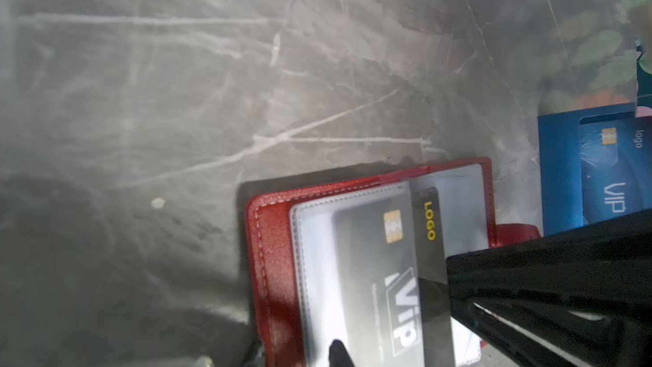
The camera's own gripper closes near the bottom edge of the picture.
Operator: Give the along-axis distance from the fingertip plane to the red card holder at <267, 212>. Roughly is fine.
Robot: 2 cm
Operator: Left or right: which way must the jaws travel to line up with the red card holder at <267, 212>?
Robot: Left
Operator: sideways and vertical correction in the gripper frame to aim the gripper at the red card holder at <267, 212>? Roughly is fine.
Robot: Left by 1 cm / up by 4 cm
